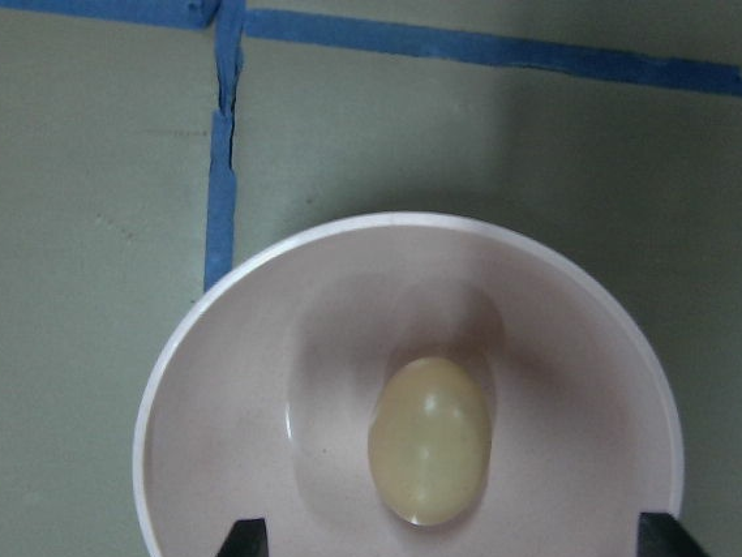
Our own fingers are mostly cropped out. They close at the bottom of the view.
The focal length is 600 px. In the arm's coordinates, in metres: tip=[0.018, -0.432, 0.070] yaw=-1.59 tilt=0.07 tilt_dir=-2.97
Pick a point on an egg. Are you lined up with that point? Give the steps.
Egg: pixel (430, 427)
Where the gripper would land: (439, 473)
Gap right in the picture ≈ -0.002 m
Gap up in the picture ≈ 0.015 m
Picture right, in the arm's axes = (cos(yaw), sin(yaw)) = (cos(-1.59), sin(-1.59)) = (-0.019, -1.000)
Picture up, in the arm's axes = (-sin(yaw), cos(yaw)) = (1.000, -0.019)
Move = gap right · picture right + gap up · picture up = -0.002 · (-0.019, -1.000) + 0.015 · (1.000, -0.019) = (0.015, 0.002) m
Goal = tip + move = (0.018, -0.432) + (0.015, 0.002) = (0.033, -0.430) m
Distance to move = √(0.015² + 0.002²) = 0.015 m
Lined up (within 0.02 m)? 0.015 < 0.02, so yes
